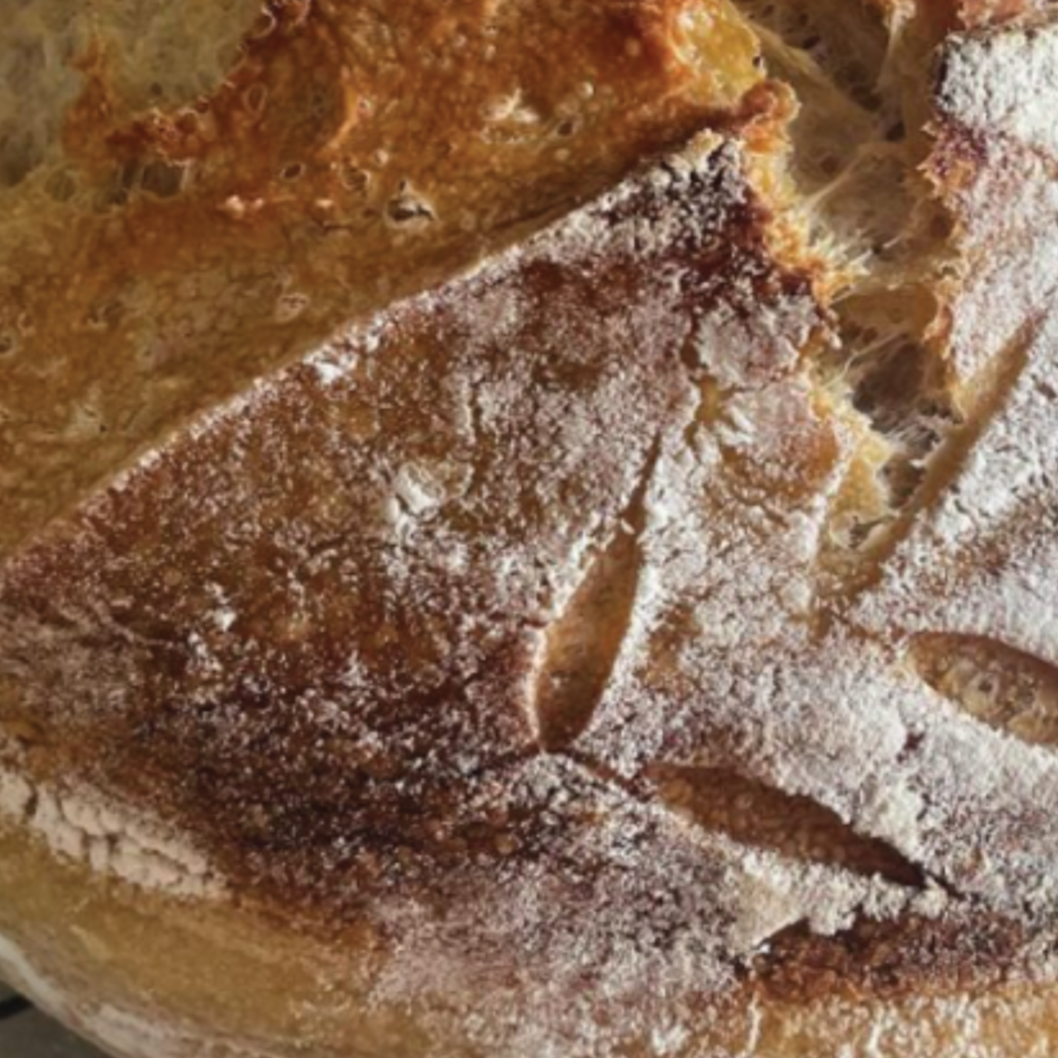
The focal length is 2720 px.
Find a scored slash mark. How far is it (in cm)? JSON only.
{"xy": [591, 627], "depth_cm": 31.2}
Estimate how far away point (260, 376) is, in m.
0.307
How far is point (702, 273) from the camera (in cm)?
31.4
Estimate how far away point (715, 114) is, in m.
0.319
